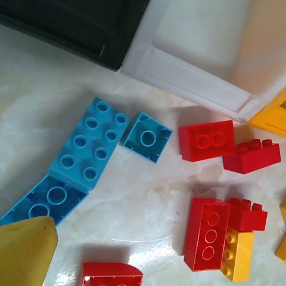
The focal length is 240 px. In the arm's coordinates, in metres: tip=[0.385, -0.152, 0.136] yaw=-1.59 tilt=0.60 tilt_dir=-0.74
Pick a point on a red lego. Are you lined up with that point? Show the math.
Red lego: at (208, 234)
Where the gripper would land if lowered vertically: (115, 182)
Error right in the picture ~ 0.082 m
Error up in the picture ~ -0.050 m
Picture right, in the arm's axes = (cos(yaw), sin(yaw)) = (cos(-1.59), sin(-1.59)) = (-0.019, -1.000)
Picture up, in the arm's axes = (-sin(yaw), cos(yaw)) = (1.000, -0.019)
Move = error right * picture right + error up * picture up = 0.082 * (-0.019, -1.000) + (-0.050) * (1.000, -0.019) = (-0.052, -0.081) m
Goal = tip + move = (0.385, -0.152) + (-0.052, -0.081) = (0.333, -0.233) m
Length of the move = sqrt((-0.052)**2 + (-0.081)**2) = 0.096 m
Lined up (within 0.02 m)? 0.096 >= 0.02, so no
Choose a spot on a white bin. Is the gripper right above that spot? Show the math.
White bin: at (222, 42)
Where the gripper would land if lowered vertically: (115, 182)
Error right in the picture ~ 0.106 m
Error up in the picture ~ 0.138 m
Picture right, in the arm's axes = (cos(yaw), sin(yaw)) = (cos(-1.59), sin(-1.59)) = (-0.019, -1.000)
Picture up, in the arm's axes = (-sin(yaw), cos(yaw)) = (1.000, -0.019)
Move = error right * picture right + error up * picture up = 0.106 * (-0.019, -1.000) + 0.138 * (1.000, -0.019) = (0.136, -0.109) m
Goal = tip + move = (0.385, -0.152) + (0.136, -0.109) = (0.521, -0.261) m
Length of the move = sqrt(0.136**2 + (-0.109)**2) = 0.174 m
Lined up (within 0.02 m)? 0.174 >= 0.02, so no
